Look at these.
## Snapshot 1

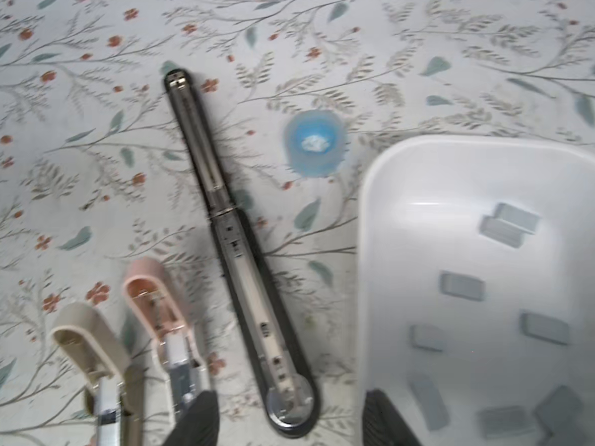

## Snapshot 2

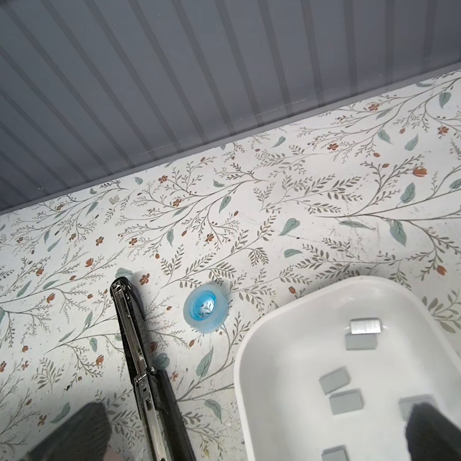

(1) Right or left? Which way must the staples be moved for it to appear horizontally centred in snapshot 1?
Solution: Left.
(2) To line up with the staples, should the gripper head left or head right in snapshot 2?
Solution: Right.
